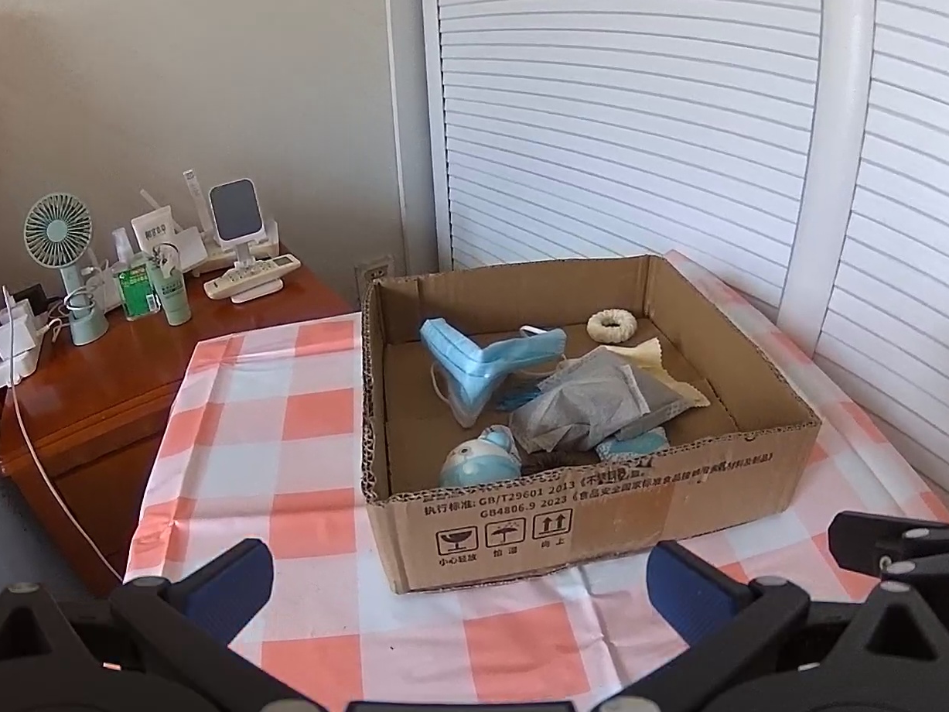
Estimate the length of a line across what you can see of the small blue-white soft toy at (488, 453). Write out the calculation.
True size ~ 4.0 cm
Edge pixels: (445, 462), (516, 449)
Apparent size = sqrt((516 - 445)**2 + (462 - 449)**2) = 72 px
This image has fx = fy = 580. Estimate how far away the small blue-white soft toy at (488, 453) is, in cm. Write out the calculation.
Depth = focal length * true size / apparent size = 580 * 4.0 / 72 = 32.2 cm
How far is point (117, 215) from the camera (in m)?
0.786
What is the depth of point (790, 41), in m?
0.395
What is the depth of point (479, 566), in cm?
29.1
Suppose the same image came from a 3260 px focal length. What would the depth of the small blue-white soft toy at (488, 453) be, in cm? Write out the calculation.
Depth = focal length * true size / apparent size = 3260 * 4.0 / 72 = 181.1 cm
